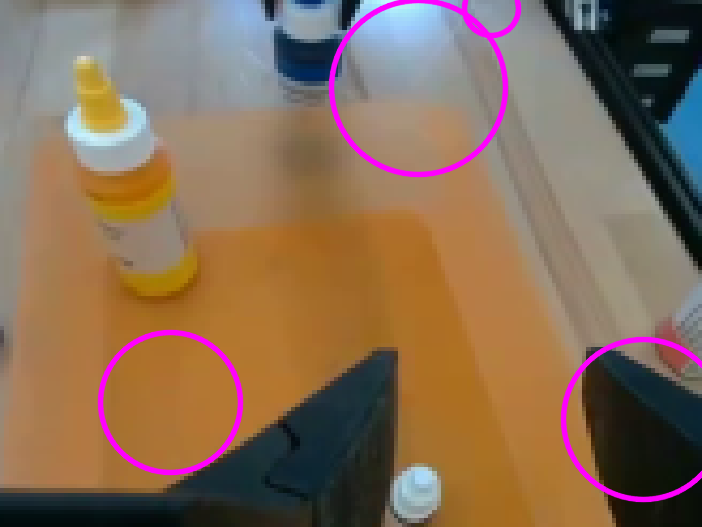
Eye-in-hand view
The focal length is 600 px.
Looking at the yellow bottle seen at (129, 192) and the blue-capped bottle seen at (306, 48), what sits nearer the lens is the yellow bottle.
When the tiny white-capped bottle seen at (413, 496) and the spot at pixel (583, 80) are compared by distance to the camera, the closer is the tiny white-capped bottle seen at (413, 496).
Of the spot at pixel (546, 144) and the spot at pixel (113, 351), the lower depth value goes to the spot at pixel (113, 351).
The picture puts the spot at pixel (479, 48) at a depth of seventeen inches.
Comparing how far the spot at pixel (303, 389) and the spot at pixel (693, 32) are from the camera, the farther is the spot at pixel (693, 32).
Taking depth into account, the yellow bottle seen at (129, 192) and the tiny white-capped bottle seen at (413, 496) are six inches apart.
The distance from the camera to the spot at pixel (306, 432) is three inches.
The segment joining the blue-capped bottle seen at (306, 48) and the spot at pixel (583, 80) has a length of nine inches.
